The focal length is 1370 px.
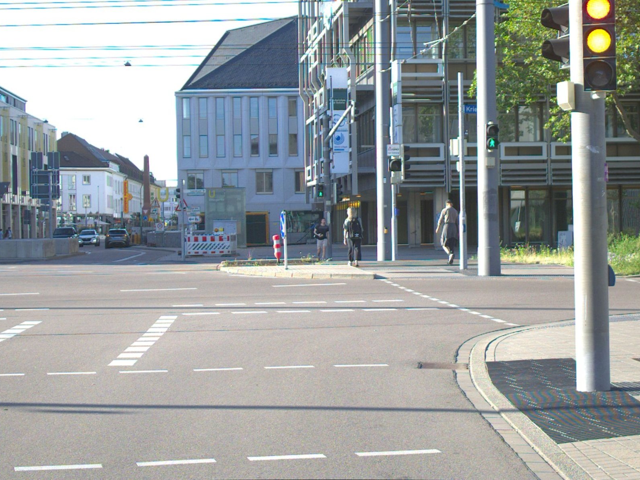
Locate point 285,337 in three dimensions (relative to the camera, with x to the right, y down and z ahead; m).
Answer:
(-0.42, 1.18, 16.84)

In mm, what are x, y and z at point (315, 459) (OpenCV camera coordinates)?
(-30, 1357, 8514)

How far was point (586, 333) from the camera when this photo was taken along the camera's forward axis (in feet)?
56.2

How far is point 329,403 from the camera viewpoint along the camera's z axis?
11.1 meters

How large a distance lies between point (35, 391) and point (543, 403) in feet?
14.0

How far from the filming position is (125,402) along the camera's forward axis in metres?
11.1

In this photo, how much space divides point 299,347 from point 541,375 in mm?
3429

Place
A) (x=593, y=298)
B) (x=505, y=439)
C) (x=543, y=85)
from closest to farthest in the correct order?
(x=505, y=439) < (x=593, y=298) < (x=543, y=85)

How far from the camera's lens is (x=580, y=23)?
59.9m

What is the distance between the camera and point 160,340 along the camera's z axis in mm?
16570

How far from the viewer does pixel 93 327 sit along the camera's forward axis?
18.5 meters

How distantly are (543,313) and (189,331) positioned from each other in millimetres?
5625

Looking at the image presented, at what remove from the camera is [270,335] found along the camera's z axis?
56.3 feet

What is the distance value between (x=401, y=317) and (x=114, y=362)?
22.2 ft

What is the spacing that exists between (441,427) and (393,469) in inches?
64.2

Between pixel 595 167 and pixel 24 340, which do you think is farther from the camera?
pixel 595 167

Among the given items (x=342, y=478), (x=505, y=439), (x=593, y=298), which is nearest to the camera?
(x=342, y=478)

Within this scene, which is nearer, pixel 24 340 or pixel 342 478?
pixel 342 478

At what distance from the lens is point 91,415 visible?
1035 centimetres

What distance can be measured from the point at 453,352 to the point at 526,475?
689cm

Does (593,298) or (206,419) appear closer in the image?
(206,419)

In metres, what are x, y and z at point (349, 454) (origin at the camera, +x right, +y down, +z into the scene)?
(0.19, 1.37, 8.78)

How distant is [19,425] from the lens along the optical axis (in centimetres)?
987
